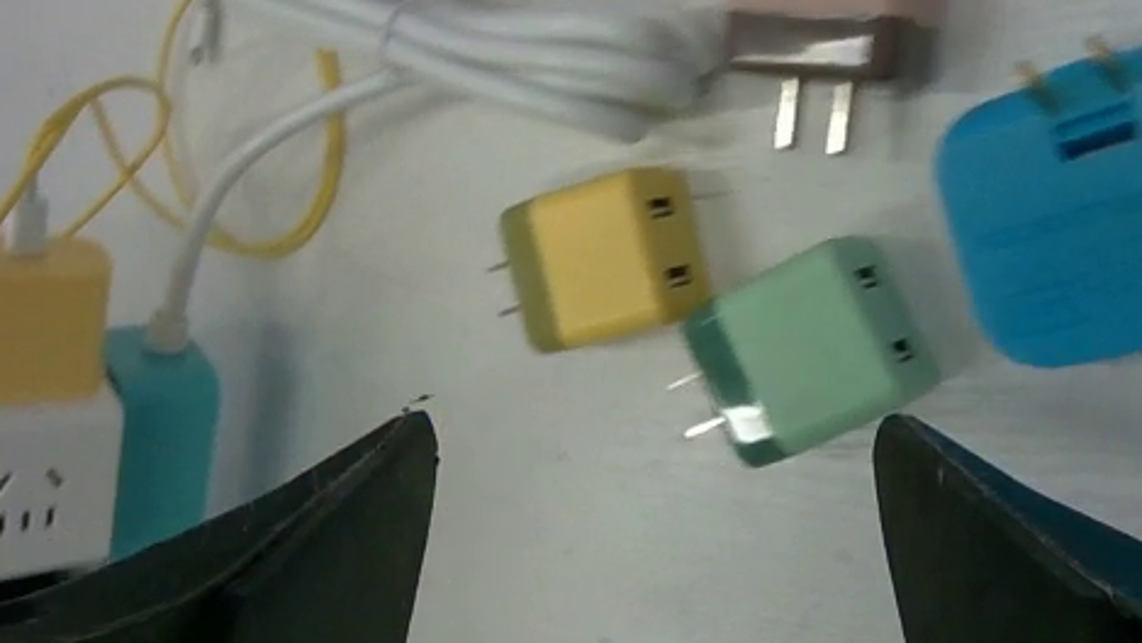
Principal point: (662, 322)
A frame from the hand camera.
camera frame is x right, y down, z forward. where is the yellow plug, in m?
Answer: (-0.179, -0.001, 0.262)
